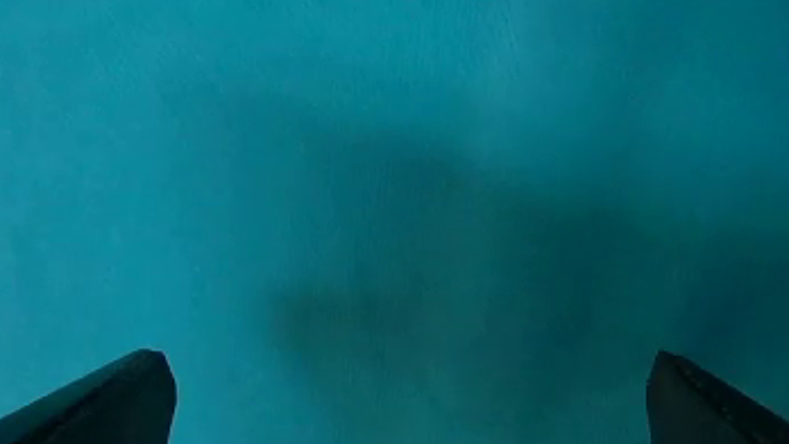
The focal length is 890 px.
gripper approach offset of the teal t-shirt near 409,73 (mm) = 30
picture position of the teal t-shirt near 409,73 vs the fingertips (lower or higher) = higher
